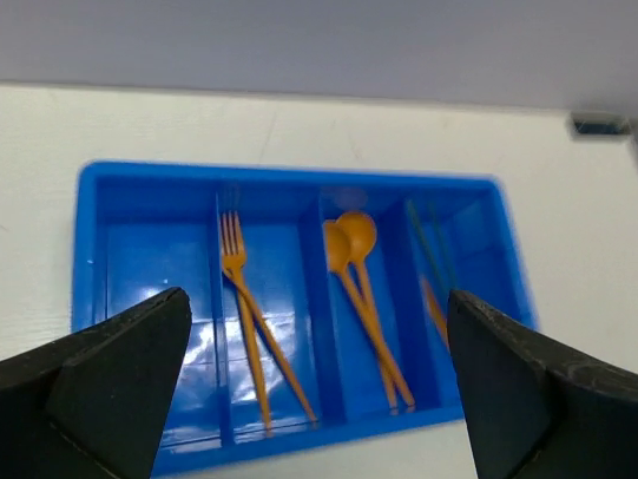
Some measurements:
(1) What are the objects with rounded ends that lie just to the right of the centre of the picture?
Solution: They are two spoons lying close together.
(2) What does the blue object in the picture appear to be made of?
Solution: It appears to be made of smooth, slightly glossy plastic.
(3) Tell me how far into the scene the spot at pixel (370, 414) sits, measured from the camera. I need it in m. Leave out the unit.
Solution: 0.393
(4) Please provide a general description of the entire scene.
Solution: A blue organiser divided into compartments rests on a pale surface and holds orange-brown utensils, including a fork and spoons, along with slender green items on the right. The leftmost compartment is empty. Two dark gripper fingers extend into view from the lower corners, and a plain greyish band runs across the top.
